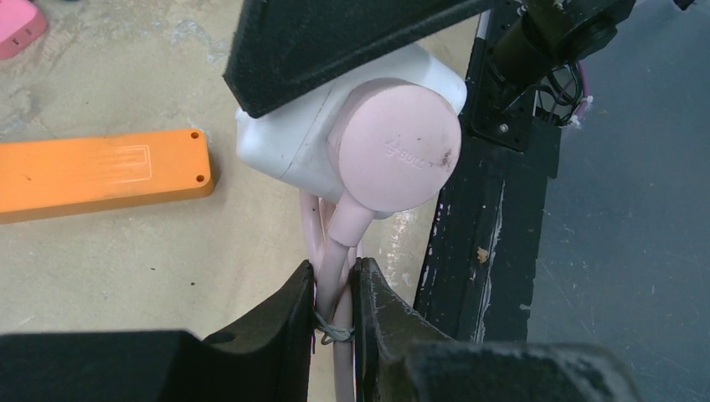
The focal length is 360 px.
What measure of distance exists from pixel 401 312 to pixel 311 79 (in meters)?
0.062

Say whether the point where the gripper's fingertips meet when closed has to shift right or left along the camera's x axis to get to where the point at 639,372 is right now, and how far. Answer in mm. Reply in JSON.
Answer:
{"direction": "right", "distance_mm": 33}

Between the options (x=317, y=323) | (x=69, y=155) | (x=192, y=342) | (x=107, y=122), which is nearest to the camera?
(x=192, y=342)

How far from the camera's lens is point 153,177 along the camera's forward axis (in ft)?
0.872

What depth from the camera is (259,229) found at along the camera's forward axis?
1.005ft

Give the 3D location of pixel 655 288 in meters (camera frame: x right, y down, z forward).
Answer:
(0.323, 0.093, 0.390)

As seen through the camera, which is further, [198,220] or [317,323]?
[198,220]

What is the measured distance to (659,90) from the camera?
0.476m

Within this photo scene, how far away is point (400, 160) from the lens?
0.302 ft

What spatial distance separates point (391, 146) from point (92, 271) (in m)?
0.281

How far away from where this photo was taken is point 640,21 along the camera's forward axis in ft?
1.661

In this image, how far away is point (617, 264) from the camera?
38.4 cm

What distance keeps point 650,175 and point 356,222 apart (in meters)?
0.482

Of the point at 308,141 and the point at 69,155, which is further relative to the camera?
the point at 69,155

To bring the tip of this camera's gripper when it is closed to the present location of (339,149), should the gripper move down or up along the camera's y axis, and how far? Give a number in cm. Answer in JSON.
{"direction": "up", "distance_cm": 3.8}

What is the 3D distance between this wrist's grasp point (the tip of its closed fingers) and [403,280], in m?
0.191

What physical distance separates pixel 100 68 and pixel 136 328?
0.222 m

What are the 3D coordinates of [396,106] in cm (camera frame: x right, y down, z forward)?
(0.9, -2.4, 8.7)

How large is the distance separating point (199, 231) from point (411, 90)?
0.257m

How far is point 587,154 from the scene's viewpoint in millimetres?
413

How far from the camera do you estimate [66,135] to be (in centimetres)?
28.6

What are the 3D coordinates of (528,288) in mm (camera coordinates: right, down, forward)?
(164, 82, 349)

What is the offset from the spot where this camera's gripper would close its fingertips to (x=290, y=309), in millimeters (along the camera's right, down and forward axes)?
(-10, 3, -56)

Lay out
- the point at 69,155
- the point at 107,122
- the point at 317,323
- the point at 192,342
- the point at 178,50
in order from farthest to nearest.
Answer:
1. the point at 178,50
2. the point at 107,122
3. the point at 69,155
4. the point at 317,323
5. the point at 192,342

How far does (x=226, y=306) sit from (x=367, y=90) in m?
0.248

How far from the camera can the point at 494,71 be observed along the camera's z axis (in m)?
0.391
